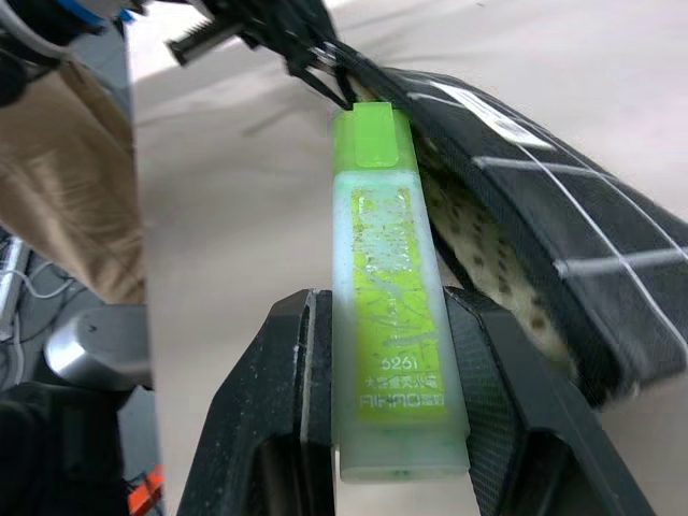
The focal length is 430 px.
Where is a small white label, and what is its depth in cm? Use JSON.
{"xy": [496, 120], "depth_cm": 14.8}
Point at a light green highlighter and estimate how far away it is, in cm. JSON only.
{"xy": [398, 402], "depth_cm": 7.2}
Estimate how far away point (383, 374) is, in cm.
7.5
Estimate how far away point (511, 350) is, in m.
0.07
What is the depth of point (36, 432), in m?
0.28
